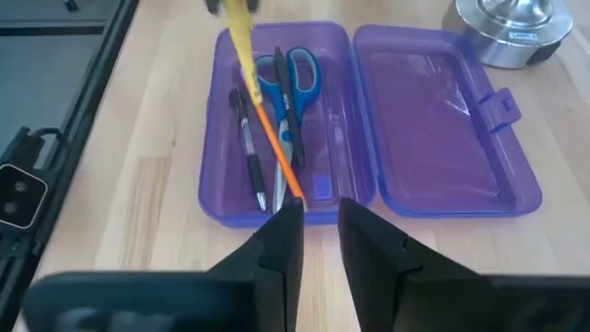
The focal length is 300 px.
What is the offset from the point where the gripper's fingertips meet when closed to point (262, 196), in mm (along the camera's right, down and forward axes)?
(-39, 9, 149)

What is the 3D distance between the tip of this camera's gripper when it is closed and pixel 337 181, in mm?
167

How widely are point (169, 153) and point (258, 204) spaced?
0.350ft

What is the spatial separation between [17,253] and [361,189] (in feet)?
0.949

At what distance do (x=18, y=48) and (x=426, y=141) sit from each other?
2.029 m

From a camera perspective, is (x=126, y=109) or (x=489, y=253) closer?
(x=489, y=253)

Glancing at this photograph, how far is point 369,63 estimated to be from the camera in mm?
342

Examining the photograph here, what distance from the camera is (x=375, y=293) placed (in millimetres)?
75

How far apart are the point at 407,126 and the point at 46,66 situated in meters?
1.796

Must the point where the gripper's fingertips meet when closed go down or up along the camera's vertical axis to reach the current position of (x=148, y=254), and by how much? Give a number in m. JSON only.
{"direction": "down", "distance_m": 0.055}

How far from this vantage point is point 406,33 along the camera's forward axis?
0.341 meters

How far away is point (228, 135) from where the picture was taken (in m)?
0.297

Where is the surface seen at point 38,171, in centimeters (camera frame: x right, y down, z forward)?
(-23.5, 0.6, 27.1)

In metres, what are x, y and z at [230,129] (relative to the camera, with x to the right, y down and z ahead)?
(-0.065, -0.036, 0.300)

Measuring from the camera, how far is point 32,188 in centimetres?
24.7

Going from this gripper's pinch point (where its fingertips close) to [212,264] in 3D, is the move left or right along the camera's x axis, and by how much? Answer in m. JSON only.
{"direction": "left", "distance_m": 0.077}

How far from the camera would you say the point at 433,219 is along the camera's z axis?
0.255 m

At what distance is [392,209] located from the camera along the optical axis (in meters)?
0.255

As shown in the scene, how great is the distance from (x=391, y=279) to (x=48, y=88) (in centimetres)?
178.4

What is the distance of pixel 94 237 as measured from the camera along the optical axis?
9.93 inches

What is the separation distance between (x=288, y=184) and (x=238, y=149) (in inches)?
2.41

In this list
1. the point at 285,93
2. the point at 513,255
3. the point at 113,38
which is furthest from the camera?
the point at 113,38

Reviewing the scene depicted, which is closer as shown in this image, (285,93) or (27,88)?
(285,93)

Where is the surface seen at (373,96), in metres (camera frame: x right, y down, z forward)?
(0.084, -0.074, 0.320)

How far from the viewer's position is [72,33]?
5.063ft

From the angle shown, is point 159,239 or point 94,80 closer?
point 159,239

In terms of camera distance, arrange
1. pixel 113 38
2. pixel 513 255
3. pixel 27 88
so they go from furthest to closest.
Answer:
pixel 27 88
pixel 113 38
pixel 513 255
